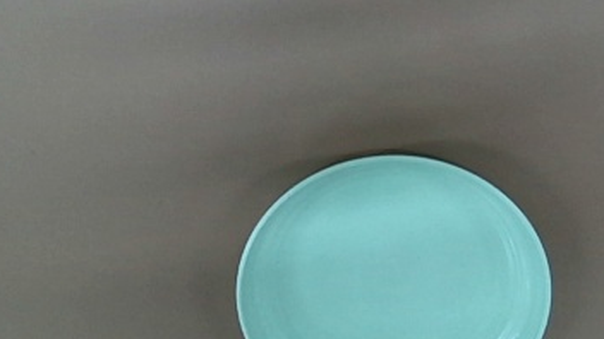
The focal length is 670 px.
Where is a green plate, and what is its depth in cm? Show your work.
Position in the image: (393, 286)
Edges: (237, 291), (549, 291)
Apparent size = 549 - 237 = 312 px
Physical size ≈ 19.5 cm
Depth = focal length · physical size / apparent size = 670 · 19.5 / 312 = 41.9 cm
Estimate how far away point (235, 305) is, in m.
0.447
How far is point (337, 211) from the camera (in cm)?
42.2
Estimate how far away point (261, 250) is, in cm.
41.7
